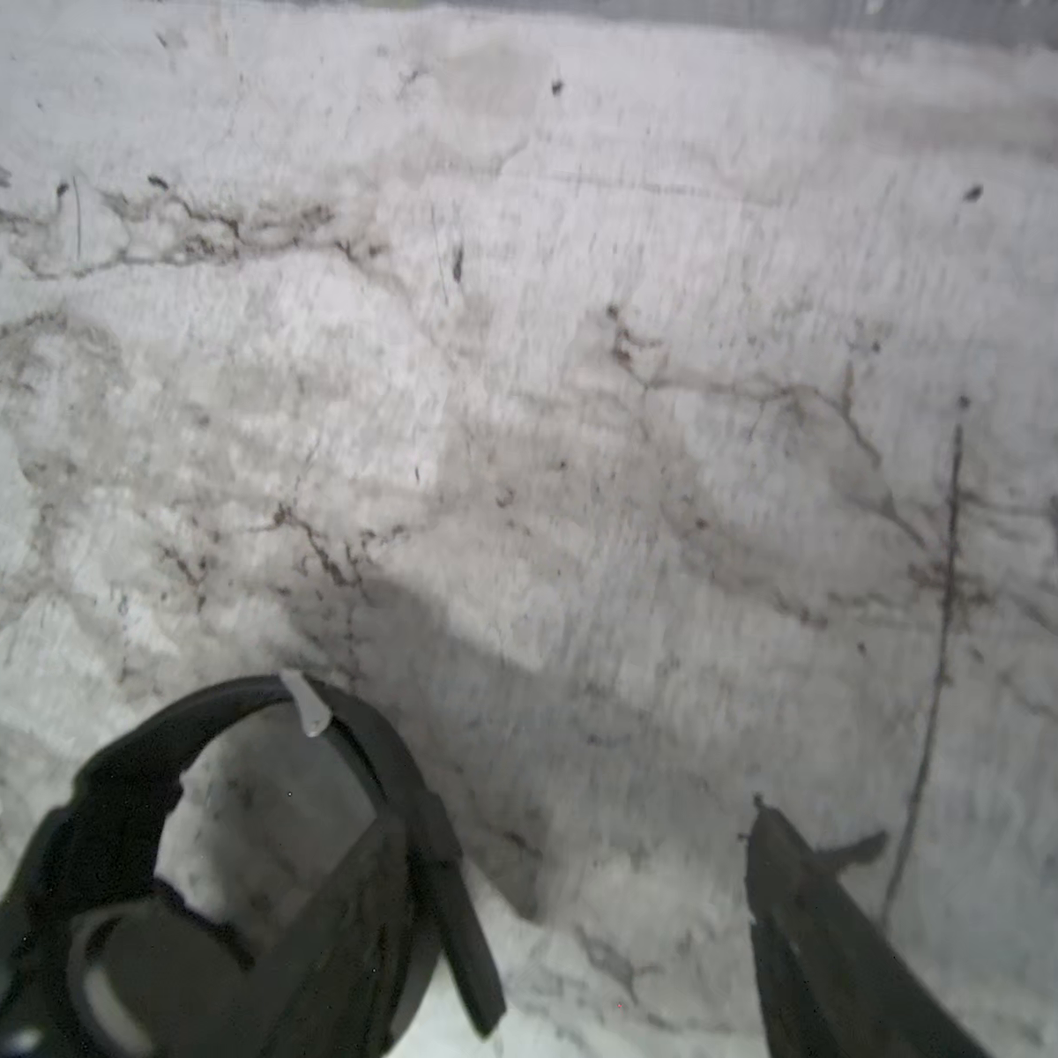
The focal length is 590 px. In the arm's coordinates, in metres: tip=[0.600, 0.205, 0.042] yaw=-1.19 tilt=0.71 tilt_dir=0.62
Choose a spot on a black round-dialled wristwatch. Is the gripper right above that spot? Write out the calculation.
Black round-dialled wristwatch: at (100, 972)
Spot straight below the gripper: (602, 821)
Gap right in the picture ≈ -0.075 m
Gap up in the picture ≈ -0.017 m
Picture right, in the arm's axes = (cos(yaw), sin(yaw)) = (cos(-1.19), sin(-1.19)) = (0.372, -0.928)
Picture up, in the arm's axes = (-sin(yaw), cos(yaw)) = (0.928, 0.372)
Move = gap right * picture right + gap up * picture up = -0.075 * (0.372, -0.928) + (-0.017) * (0.928, 0.372) = (-0.044, 0.063) m
New position = tip + move = (0.600, 0.205) + (-0.044, 0.063) = (0.556, 0.268) m
Distance to move = sqrt((-0.044)^2 + 0.063^2) = 0.077 m
Lined up (within 0.02 m)? 0.077 >= 0.02, so no
